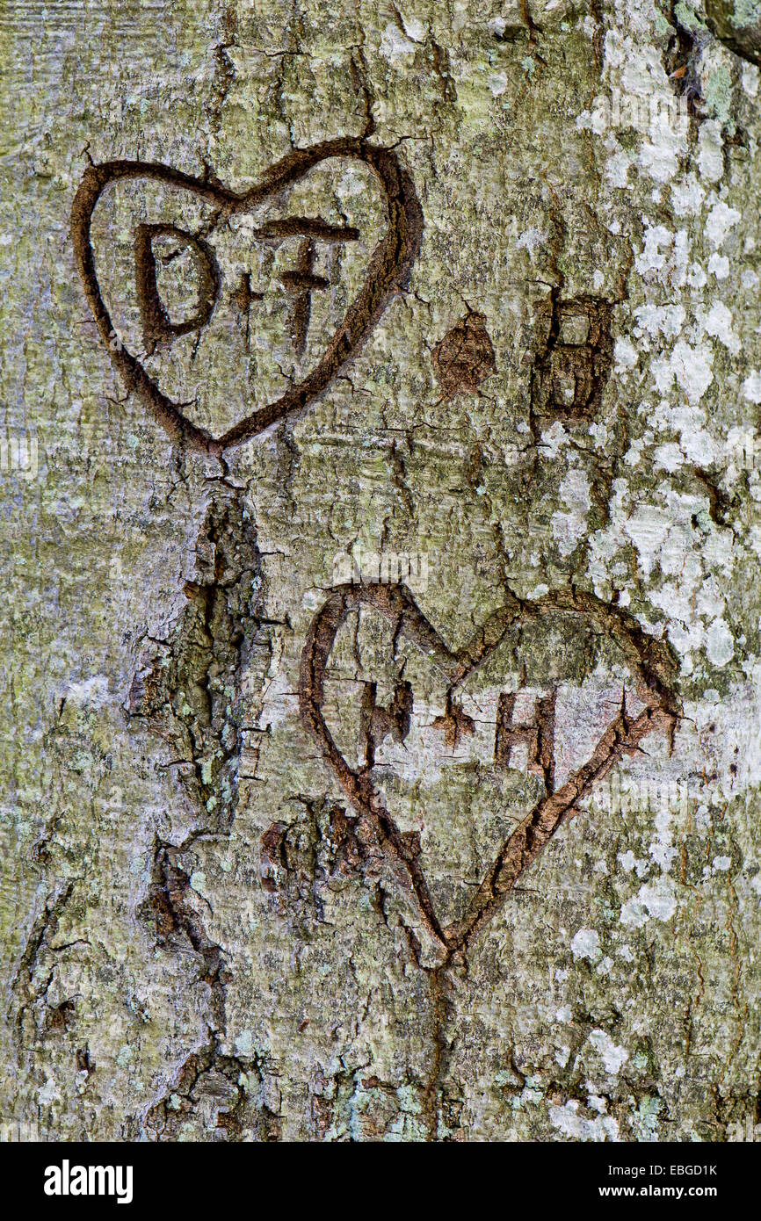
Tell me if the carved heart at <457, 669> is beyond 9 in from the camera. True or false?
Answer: True
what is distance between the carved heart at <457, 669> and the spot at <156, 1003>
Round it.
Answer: 7 in
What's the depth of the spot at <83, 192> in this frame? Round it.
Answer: 17 in
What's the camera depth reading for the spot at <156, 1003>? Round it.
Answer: 17 in
